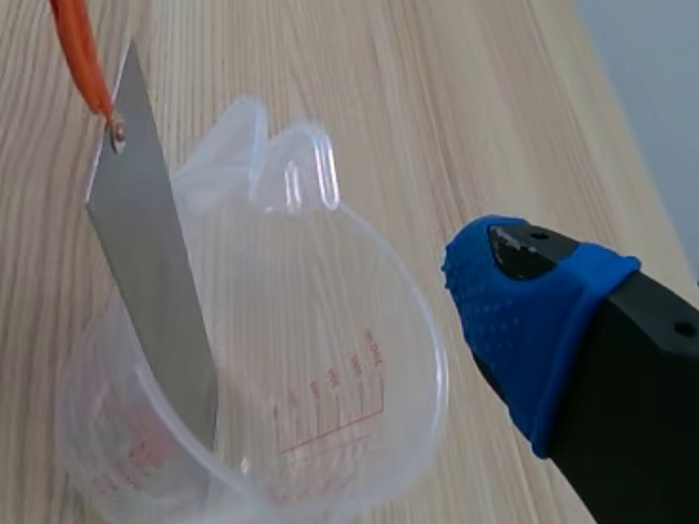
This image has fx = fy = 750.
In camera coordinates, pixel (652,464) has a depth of 8.6 cm.
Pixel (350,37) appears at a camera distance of 42.3 cm.
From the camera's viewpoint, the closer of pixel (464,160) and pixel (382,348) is pixel (382,348).
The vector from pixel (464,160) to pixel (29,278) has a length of 26.5 cm.
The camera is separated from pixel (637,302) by 9.1 cm.
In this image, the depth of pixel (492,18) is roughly 54.5 cm.
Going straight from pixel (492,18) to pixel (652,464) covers 50.5 cm.
